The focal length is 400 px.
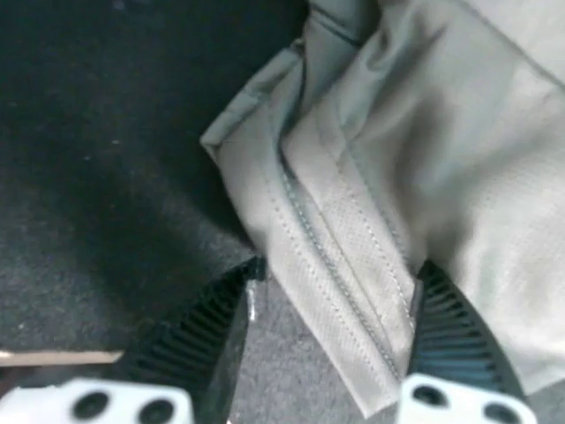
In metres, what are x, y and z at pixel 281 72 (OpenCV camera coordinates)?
(0.001, -0.038, 0.115)

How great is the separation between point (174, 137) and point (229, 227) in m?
0.035

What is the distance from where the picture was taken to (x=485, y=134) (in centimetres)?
11.3

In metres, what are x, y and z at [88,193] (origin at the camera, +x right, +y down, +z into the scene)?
(-0.061, -0.004, 0.130)

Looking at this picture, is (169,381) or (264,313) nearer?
(169,381)

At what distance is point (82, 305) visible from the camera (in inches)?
5.74

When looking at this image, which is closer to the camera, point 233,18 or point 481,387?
point 481,387

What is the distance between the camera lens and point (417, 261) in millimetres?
125

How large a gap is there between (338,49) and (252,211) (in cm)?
5.2

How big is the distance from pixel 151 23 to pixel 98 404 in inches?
3.73

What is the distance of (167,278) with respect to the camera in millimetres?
142

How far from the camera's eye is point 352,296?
0.422ft

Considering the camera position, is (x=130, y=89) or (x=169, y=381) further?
(x=130, y=89)

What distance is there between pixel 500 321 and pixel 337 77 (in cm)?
9.2

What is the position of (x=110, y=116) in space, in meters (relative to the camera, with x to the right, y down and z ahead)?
(-0.050, -0.027, 0.121)

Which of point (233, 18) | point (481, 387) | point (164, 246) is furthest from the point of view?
point (164, 246)

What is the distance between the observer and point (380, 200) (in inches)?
4.76

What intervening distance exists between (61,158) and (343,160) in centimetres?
8.7

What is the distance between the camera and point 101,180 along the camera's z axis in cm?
12.8

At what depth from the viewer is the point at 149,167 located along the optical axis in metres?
0.127

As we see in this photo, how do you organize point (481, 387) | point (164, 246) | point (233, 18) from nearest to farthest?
1. point (481, 387)
2. point (233, 18)
3. point (164, 246)

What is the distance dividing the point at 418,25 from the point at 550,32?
3.5 cm

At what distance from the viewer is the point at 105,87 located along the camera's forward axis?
0.118m
